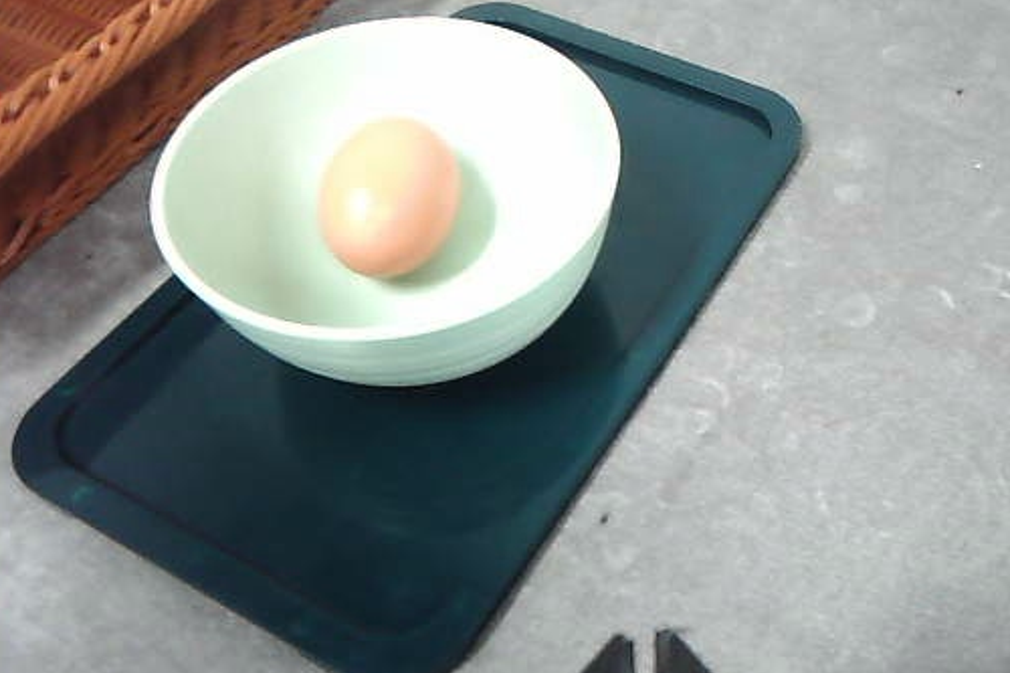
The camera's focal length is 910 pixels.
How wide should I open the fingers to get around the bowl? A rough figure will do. 12 centimeters
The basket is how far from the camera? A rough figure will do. 29 centimeters
